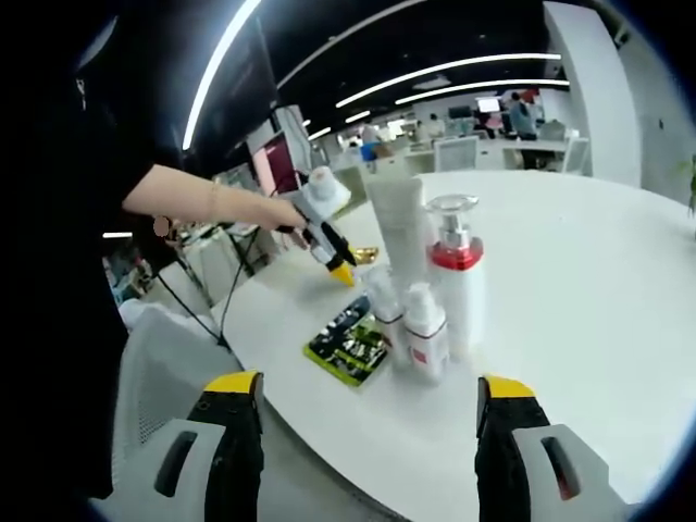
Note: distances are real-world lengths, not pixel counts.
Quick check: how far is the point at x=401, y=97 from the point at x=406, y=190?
210.4 inches
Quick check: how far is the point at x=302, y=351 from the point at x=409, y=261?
8.0 inches
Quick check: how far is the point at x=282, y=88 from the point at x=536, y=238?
178.4 inches
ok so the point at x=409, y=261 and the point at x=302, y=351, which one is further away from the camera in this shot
The point at x=302, y=351
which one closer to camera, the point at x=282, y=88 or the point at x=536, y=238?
The point at x=536, y=238
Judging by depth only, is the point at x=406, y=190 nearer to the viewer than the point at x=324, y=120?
Yes
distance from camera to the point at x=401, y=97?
154.2 inches
